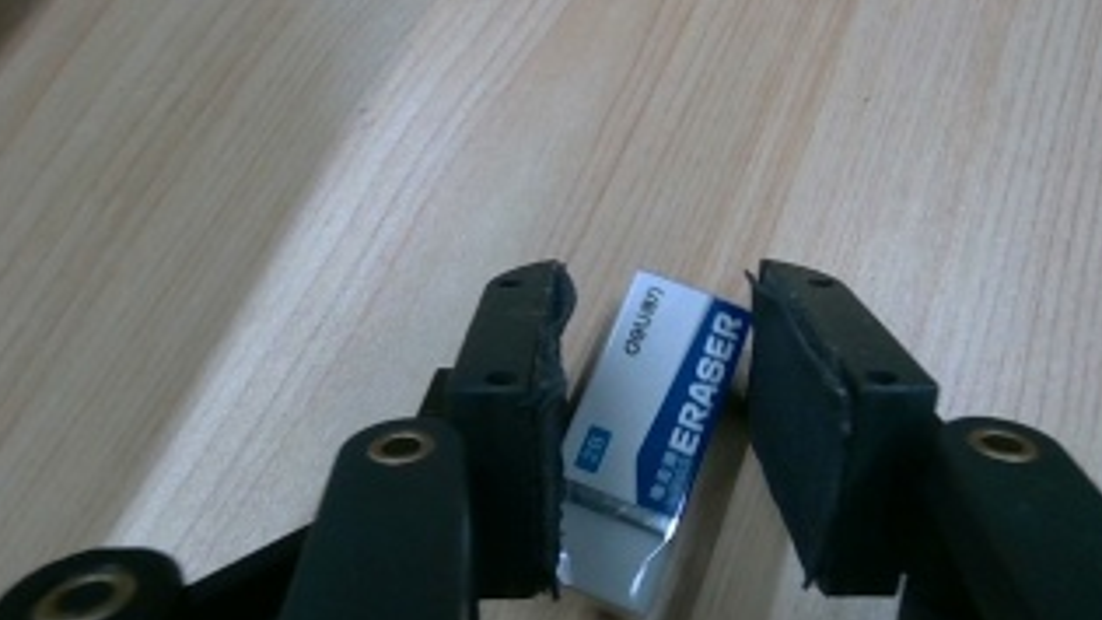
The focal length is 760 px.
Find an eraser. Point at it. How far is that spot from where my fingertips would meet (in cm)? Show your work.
Where the fingertips would meet: pixel (642, 314), depth ≈ 10.8 cm
Eraser: pixel (638, 443), depth ≈ 9.7 cm
Ahead = object depth − fingertip depth = 9.7 − 10.8 = -1.1 cm
Right of the fingertips ≈ -0.1 cm
Down from the fingertips ≈ 1.7 cm
Distance = √(ahead² + right² + down²) = √((-1.1)² + (-0.1)² + 1.7²) = 2.0 cm
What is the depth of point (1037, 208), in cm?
12.4
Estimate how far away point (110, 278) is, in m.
0.117
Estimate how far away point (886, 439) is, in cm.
7.3
